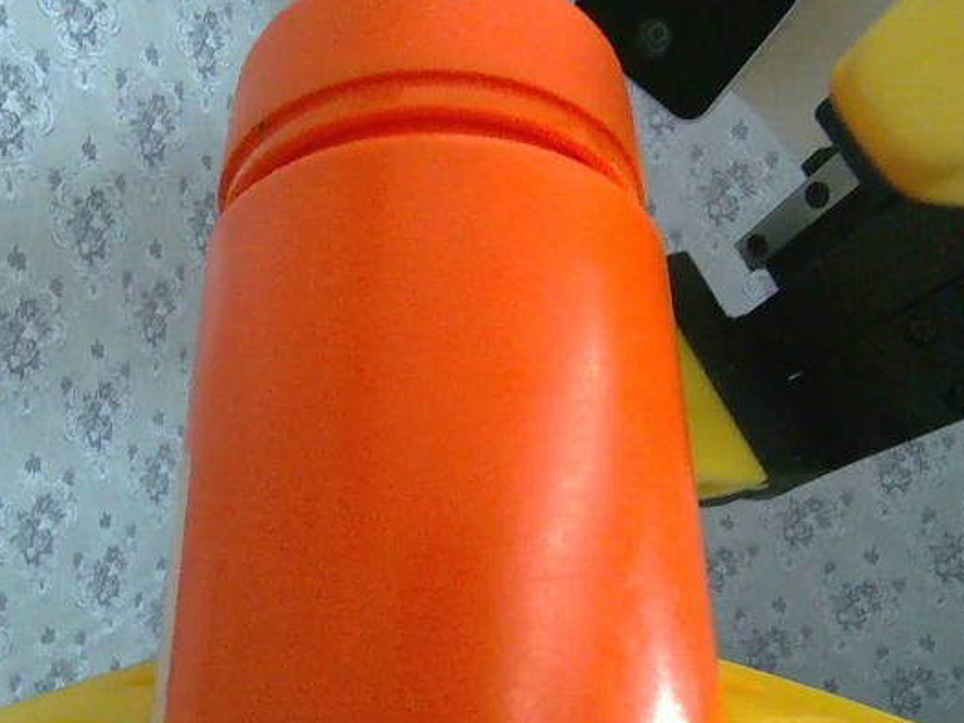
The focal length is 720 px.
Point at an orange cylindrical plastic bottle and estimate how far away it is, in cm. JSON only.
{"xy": [441, 648], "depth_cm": 5.0}
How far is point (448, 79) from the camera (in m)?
0.067
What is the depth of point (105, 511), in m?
0.528
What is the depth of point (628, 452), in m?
0.060
